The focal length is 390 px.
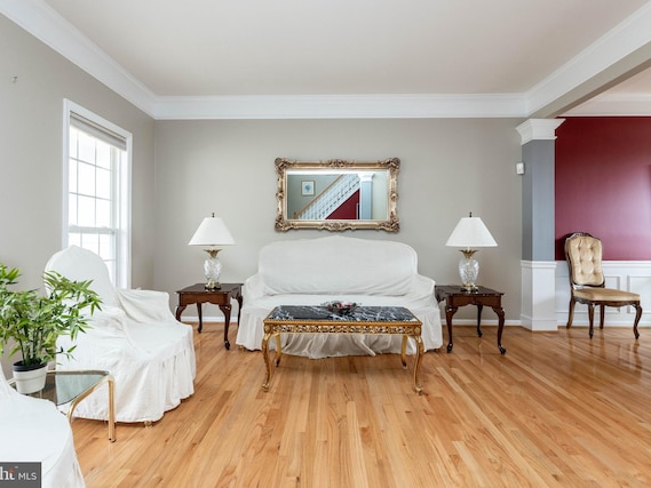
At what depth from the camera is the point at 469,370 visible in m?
3.18

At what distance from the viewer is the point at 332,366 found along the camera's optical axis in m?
3.30

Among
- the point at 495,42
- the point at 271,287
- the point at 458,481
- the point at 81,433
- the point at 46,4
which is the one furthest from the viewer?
the point at 271,287

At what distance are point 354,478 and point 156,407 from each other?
123cm

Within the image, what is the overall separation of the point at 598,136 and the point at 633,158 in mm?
493

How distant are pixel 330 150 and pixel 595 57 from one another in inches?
107

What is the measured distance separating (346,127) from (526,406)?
3.47 meters

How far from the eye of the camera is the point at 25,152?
273cm

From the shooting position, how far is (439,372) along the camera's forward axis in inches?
124

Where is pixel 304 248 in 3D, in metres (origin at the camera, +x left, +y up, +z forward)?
(0.24, -0.05, 4.42)

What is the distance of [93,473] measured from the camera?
1.78 m

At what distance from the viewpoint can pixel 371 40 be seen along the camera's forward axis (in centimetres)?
329

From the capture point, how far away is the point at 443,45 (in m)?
3.36

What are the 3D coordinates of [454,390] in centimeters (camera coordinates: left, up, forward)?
(-93, -105, 277)

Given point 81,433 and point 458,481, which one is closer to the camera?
point 458,481

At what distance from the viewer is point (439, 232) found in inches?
185

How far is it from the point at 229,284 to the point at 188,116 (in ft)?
7.01

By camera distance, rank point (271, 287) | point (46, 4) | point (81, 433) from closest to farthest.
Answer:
point (81, 433) < point (46, 4) < point (271, 287)

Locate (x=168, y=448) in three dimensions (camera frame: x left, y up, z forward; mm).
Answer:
(808, -1056, 1992)

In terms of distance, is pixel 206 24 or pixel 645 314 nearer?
pixel 206 24

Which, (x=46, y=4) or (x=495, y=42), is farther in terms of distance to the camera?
(x=495, y=42)

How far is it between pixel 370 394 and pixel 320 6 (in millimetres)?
2811

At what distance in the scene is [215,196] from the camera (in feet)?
15.6
